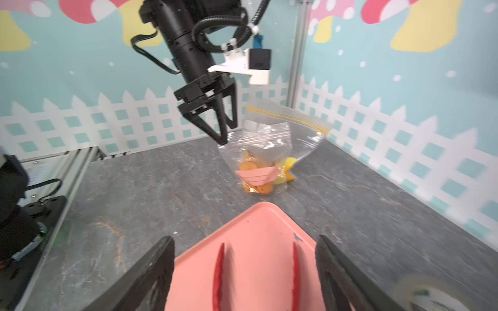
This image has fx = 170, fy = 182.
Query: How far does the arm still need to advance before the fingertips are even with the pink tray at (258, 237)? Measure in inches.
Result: approximately 6.0in
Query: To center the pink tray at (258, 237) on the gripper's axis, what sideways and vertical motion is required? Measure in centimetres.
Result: 2.2cm right / 18.1cm down
